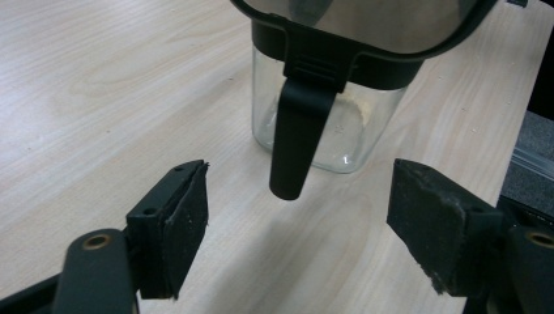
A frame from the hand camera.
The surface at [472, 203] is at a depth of 0.068 meters.
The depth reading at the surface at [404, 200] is 0.090 meters.
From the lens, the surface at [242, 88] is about 0.208 meters away.
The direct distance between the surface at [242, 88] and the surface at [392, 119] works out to 0.110 meters.
